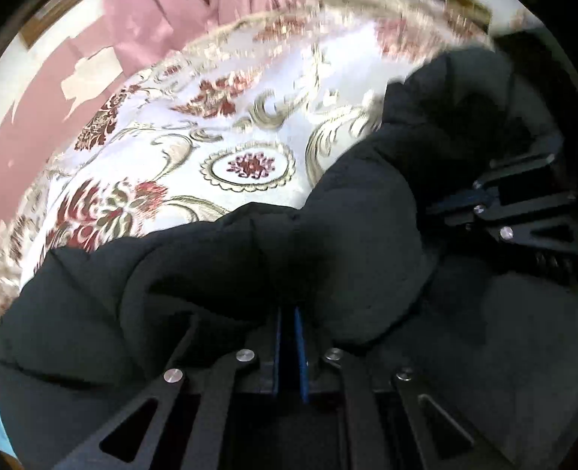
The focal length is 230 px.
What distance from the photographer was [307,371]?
6.8 centimetres

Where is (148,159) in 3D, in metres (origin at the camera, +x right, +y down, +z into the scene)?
(-0.137, -0.077, 0.187)

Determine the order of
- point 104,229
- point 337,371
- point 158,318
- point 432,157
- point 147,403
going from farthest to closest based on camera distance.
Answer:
point 104,229 > point 432,157 > point 158,318 > point 337,371 > point 147,403

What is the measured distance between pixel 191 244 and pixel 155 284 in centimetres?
2.7

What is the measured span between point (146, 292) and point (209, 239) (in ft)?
0.136

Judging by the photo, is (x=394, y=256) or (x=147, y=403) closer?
(x=147, y=403)

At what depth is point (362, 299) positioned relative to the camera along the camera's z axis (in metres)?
0.097

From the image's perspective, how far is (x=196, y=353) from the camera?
0.080 metres

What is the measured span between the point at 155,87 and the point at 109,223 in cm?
36.5

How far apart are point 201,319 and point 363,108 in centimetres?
19.9

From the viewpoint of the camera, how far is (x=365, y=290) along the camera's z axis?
0.099m

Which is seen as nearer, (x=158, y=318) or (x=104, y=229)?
(x=158, y=318)

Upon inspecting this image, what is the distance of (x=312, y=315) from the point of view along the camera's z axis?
0.328ft

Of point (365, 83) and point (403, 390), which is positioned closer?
point (403, 390)

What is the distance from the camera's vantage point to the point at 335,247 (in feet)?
0.349

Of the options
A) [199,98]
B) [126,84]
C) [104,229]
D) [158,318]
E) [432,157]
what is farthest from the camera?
[126,84]

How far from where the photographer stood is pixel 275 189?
0.642 ft

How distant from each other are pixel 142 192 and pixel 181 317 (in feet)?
0.427

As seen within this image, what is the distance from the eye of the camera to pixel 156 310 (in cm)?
9.1

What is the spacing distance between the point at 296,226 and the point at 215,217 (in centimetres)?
8.3

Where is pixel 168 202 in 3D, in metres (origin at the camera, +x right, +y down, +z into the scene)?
(-0.095, -0.027, 0.165)

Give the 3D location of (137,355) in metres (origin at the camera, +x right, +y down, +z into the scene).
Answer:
(-0.074, 0.057, 0.083)

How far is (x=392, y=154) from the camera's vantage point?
0.122 meters
